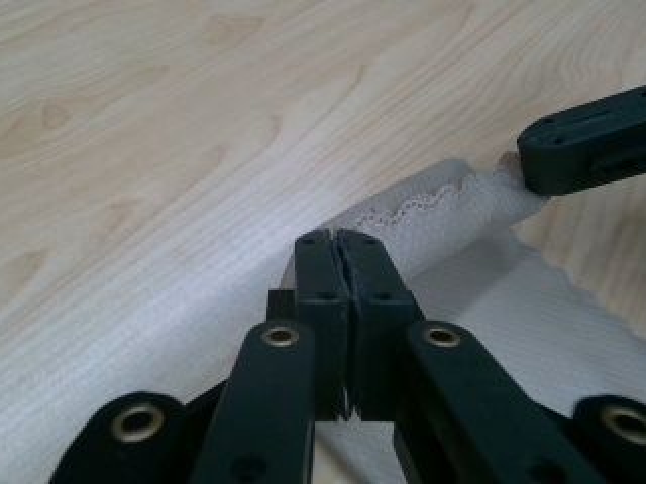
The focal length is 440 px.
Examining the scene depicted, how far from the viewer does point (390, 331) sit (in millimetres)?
77

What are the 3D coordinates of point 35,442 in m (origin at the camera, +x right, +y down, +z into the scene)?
(-0.085, 0.059, 0.122)

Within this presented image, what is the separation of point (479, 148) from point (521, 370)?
111mm

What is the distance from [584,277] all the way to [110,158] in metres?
0.208

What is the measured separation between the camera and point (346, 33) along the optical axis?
0.830ft

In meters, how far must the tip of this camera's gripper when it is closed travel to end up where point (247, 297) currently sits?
0.055

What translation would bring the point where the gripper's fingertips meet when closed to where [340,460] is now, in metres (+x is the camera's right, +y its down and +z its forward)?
(0.004, 0.055, 0.011)

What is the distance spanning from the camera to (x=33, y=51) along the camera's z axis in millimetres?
199

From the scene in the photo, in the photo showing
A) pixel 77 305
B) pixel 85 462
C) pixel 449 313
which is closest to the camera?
pixel 85 462

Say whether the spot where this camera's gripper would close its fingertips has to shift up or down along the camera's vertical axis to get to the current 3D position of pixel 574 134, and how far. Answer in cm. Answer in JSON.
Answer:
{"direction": "up", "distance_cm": 4.2}

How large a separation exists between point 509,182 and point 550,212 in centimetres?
6.8

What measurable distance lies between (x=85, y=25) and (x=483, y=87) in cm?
21.5

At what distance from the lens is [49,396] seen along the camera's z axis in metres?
0.129

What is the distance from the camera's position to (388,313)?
3.04 inches

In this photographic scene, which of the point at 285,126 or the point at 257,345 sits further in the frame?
the point at 285,126

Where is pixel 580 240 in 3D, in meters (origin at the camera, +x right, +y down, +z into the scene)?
(0.115, 0.000, 0.206)

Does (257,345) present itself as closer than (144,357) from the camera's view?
Yes

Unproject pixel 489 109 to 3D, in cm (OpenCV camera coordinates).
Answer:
(8.9, -7.1, 24.1)

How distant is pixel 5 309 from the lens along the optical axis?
0.138m

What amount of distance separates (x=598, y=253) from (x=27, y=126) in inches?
10.09

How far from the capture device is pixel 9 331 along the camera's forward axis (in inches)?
5.33

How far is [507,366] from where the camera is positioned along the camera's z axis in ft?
0.544

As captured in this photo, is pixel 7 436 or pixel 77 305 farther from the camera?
pixel 77 305

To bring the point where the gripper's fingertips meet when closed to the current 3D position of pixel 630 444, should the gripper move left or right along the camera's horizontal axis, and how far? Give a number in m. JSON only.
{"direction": "right", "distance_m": 0.034}

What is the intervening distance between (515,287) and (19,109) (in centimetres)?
22.4

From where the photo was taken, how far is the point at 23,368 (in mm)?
131

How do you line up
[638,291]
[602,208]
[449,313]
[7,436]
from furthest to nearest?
[602,208] → [638,291] → [449,313] → [7,436]
